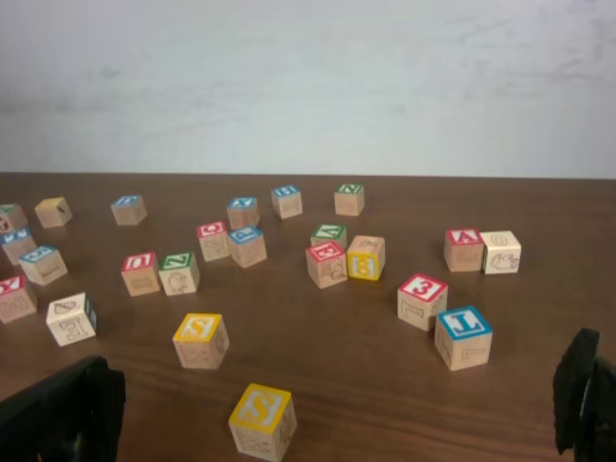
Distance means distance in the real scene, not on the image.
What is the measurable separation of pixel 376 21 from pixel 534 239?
32.9cm

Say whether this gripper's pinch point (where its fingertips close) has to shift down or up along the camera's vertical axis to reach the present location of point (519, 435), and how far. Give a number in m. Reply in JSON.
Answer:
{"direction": "down", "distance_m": 0.092}

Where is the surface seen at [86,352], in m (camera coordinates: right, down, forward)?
(-0.191, 0.105, 0.363)

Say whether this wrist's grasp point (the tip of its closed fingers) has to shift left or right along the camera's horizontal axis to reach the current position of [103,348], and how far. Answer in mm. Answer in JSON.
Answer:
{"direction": "left", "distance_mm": 180}

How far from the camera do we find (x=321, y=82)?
585 mm

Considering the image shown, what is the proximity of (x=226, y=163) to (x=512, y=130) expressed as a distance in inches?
17.13

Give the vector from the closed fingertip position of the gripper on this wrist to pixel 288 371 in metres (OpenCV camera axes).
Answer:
(-0.017, 0.073, 0.224)

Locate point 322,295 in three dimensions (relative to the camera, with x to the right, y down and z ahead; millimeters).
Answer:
(14, 61, 394)

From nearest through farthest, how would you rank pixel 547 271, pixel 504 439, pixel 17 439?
pixel 17 439 → pixel 504 439 → pixel 547 271

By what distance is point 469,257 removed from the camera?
1.290 ft

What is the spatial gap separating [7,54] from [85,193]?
10.70 inches

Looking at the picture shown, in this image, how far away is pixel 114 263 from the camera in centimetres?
48.9

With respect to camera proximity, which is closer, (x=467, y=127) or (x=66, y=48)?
(x=467, y=127)

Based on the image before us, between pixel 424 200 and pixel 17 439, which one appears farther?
pixel 424 200

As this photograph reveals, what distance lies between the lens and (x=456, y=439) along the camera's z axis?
0.26 meters

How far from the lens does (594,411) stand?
78mm

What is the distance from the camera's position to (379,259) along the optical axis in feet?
1.30

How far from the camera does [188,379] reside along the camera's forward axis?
324 millimetres

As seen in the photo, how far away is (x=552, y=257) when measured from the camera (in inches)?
16.00

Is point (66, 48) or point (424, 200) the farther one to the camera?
point (66, 48)

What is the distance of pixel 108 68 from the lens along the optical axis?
66.6 cm

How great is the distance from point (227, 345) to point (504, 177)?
1.455ft

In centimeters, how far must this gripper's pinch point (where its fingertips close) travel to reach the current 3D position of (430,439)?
20.3

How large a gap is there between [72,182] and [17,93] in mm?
184

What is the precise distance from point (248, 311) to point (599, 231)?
0.38m

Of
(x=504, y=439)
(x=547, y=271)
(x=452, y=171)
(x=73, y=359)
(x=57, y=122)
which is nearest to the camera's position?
(x=504, y=439)

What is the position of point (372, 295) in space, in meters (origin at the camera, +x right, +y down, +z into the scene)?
(0.060, 0.060, 0.386)
